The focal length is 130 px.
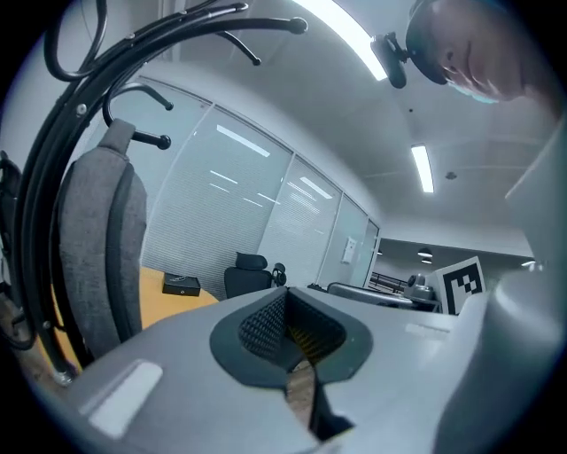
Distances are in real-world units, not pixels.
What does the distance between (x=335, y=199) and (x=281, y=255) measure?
1.159 m

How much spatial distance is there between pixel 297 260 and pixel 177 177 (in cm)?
152.4

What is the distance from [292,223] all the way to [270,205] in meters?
0.352

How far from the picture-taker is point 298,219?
5.218 ft

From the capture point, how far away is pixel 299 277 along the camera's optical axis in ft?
5.441

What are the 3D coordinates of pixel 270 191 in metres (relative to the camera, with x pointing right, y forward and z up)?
(-0.150, 1.385, 0.354)

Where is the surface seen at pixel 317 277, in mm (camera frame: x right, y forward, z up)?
(476, 1834, -780)

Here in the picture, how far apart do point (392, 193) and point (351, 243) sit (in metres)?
1.547

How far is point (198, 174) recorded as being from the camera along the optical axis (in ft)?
3.308

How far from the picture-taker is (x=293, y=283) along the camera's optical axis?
1.614 m

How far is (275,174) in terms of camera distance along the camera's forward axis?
4.592ft

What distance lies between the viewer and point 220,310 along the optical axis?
0.070m

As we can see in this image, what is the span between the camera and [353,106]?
52.20 inches

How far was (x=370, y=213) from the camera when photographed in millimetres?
2581

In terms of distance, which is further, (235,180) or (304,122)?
(304,122)

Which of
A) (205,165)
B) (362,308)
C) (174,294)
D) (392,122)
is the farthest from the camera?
(392,122)

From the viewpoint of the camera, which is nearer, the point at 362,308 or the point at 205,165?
the point at 362,308

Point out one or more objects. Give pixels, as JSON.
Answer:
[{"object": "coat rack", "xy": [53, 177]}, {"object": "backpack", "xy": [106, 249]}]
